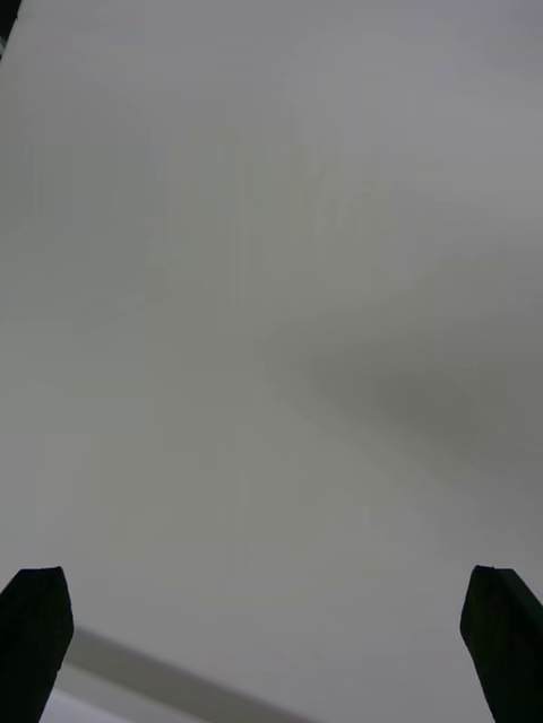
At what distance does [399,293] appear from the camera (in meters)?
0.316

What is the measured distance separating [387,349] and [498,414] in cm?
8.5

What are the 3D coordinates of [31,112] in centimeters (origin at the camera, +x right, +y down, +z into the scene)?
(-19.9, -21.0, 36.8)

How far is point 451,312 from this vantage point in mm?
310

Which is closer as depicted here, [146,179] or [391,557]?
[391,557]

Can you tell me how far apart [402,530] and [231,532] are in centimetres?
11.5

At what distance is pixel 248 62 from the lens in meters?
0.353

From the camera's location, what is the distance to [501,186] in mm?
318

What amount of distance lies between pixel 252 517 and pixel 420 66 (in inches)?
14.21

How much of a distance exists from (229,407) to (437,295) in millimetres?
167

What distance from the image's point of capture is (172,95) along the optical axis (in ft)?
1.168

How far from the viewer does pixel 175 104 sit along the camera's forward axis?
1.163 ft

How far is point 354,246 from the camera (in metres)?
0.324

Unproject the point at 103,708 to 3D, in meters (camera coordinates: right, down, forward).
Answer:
(-0.100, 0.210, 0.264)

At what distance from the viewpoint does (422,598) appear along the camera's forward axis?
0.944 ft

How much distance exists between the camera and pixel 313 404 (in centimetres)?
31.1

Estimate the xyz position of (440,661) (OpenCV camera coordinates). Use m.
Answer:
(0.110, 0.193, 0.282)

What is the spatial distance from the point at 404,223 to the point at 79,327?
0.254m

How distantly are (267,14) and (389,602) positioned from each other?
45.5cm
